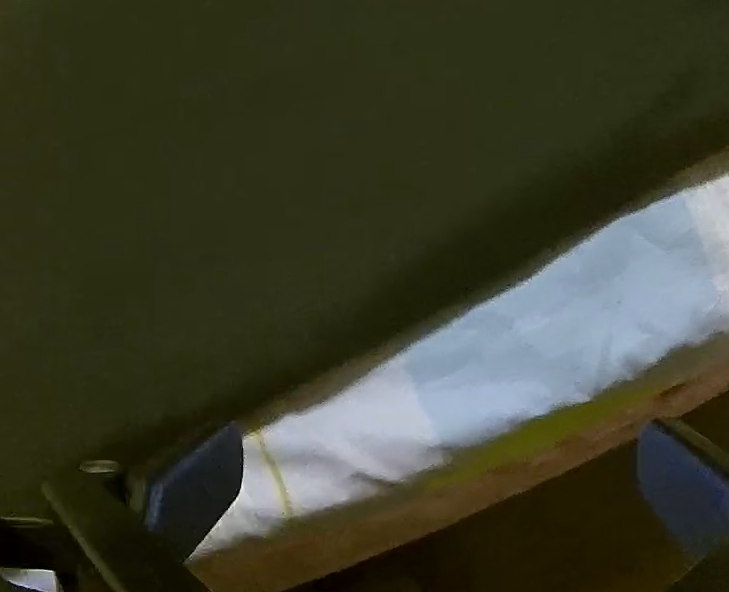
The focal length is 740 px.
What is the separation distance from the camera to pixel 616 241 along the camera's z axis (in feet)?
1.100

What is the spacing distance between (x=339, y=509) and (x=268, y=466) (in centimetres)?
3.8

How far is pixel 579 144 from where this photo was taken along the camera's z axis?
0.338 m

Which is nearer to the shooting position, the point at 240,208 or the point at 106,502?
the point at 106,502

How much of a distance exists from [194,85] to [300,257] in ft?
0.391

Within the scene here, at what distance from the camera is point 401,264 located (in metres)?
0.324

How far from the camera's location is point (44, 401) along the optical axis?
31.5 cm

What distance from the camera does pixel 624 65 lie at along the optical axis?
1.142ft

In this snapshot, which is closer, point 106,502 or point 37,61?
point 106,502

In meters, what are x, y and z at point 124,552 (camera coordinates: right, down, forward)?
(-0.027, 0.028, 0.076)

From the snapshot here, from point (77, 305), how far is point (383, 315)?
142mm

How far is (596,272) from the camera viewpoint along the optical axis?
33.4 cm

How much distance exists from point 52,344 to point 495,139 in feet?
0.749

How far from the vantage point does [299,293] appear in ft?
1.060

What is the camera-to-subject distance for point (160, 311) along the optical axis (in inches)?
12.85

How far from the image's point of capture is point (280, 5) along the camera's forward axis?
1.275 ft

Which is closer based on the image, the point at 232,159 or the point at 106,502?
the point at 106,502

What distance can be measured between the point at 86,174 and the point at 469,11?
0.708 feet

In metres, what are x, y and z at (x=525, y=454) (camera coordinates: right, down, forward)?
(0.076, 0.076, 0.348)

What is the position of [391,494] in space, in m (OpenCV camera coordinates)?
(0.011, 0.089, 0.327)

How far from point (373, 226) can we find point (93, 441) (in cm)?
15.6
